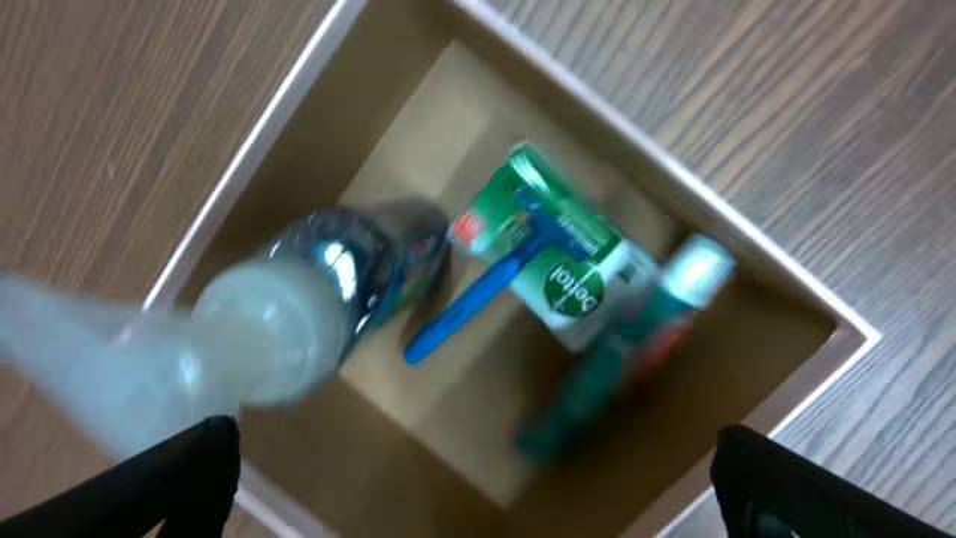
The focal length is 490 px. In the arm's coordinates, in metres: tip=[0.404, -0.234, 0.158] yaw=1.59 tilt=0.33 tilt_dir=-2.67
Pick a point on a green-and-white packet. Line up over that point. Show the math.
Green-and-white packet: at (563, 257)
Where the gripper would land: (520, 297)
Offset right in the picture ≈ 0.019 m
Offset up in the picture ≈ 0.021 m
Picture right, in the arm's axes = (cos(yaw), sin(yaw)) = (cos(1.59), sin(1.59)) = (-0.019, 1.000)
Picture up, in the arm's axes = (-sin(yaw), cos(yaw)) = (-1.000, -0.019)
Move = offset right · picture right + offset up · picture up = 0.019 · (-0.019, 1.000) + 0.021 · (-1.000, -0.019) = (-0.021, 0.019) m
Goal = tip + move = (0.404, -0.234) + (-0.021, 0.019) = (0.383, -0.215) m
Length of the move = √((-0.021)² + 0.019²) = 0.028 m
Already lined up (within 0.02 m)? 0.028 ≥ 0.02, so no
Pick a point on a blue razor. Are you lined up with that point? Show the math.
Blue razor: at (478, 292)
Where the gripper would land: (520, 297)
Offset right in the picture ≈ -0.019 m
Offset up in the picture ≈ 0.004 m
Picture right, in the arm's axes = (cos(yaw), sin(yaw)) = (cos(1.59), sin(1.59)) = (-0.019, 1.000)
Picture up, in the arm's axes = (-sin(yaw), cos(yaw)) = (-1.000, -0.019)
Move = offset right · picture right + offset up · picture up = -0.019 · (-0.019, 1.000) + 0.004 · (-1.000, -0.019) = (-0.004, -0.019) m
Goal = tip + move = (0.404, -0.234) + (-0.004, -0.019) = (0.400, -0.253) m
Length of the move = √((-0.004)² + (-0.019)²) = 0.019 m
Lined up (within 0.02 m)? 0.019 < 0.02, so yes
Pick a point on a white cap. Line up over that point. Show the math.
White cap: at (698, 271)
Where the gripper would land: (520, 297)
Offset right in the picture ≈ 0.075 m
Offset up in the picture ≈ 0.018 m
Picture right, in the arm's axes = (cos(yaw), sin(yaw)) = (cos(1.59), sin(1.59)) = (-0.019, 1.000)
Picture up, in the arm's axes = (-sin(yaw), cos(yaw)) = (-1.000, -0.019)
Move = offset right · picture right + offset up · picture up = 0.075 · (-0.019, 1.000) + 0.018 · (-1.000, -0.019) = (-0.019, 0.075) m
Goal = tip + move = (0.404, -0.234) + (-0.019, 0.075) = (0.385, -0.159) m
Length of the move = √((-0.019)² + 0.075²) = 0.077 m
Already lined up (within 0.02 m)? 0.077 ≥ 0.02, so no
